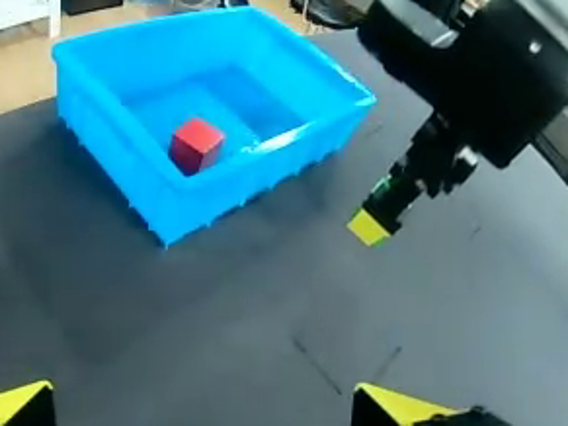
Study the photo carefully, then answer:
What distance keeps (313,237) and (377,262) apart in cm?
6.0

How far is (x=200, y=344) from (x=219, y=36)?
0.962 ft

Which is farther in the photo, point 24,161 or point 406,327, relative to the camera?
point 406,327

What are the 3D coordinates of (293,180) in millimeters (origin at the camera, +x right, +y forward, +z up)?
(9, 355, 28)

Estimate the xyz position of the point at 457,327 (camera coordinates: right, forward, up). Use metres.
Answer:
(0.156, 0.329, -0.095)

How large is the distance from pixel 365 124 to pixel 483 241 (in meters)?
0.187

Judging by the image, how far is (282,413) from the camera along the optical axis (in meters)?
0.230

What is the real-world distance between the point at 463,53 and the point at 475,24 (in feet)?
0.053

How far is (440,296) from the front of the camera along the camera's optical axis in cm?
34.3

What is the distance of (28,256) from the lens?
0.225 m

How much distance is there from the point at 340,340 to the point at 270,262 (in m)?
0.075

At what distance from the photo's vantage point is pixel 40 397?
0.084 m

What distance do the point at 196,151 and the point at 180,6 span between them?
6.061ft

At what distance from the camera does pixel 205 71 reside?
0.400 meters

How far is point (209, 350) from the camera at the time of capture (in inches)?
9.37

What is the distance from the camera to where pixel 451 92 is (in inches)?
7.23

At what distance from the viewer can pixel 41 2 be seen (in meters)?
1.354

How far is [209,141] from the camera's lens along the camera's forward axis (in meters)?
0.297

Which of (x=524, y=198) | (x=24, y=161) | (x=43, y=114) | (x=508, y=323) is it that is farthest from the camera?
(x=524, y=198)

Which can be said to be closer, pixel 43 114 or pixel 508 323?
pixel 43 114

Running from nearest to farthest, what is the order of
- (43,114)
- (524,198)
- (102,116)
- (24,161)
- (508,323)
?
(102,116)
(24,161)
(43,114)
(508,323)
(524,198)

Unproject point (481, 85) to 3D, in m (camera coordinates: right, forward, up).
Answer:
(0.096, 0.174, 0.060)

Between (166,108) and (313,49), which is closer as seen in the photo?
(166,108)
